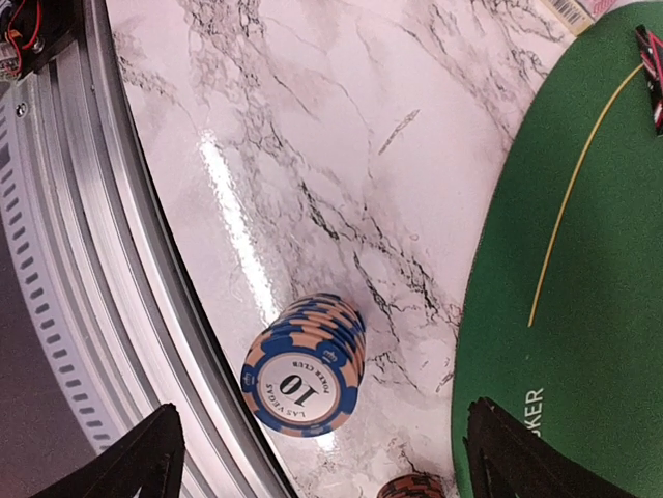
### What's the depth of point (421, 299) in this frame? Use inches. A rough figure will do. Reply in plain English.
Along the camera's viewing axis, point (421, 299) is 6 inches out.

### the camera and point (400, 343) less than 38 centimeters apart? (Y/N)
Y

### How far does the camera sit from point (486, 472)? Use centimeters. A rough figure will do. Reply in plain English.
Along the camera's viewing axis, point (486, 472) is 8 centimeters out.

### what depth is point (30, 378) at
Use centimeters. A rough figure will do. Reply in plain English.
The distance between the lens and point (30, 378) is 19 centimeters.

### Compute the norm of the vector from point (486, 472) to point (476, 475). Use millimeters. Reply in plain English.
A string stretched from point (486, 472) to point (476, 475) would measure 5 millimeters.

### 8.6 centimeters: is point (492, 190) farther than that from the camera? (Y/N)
Y

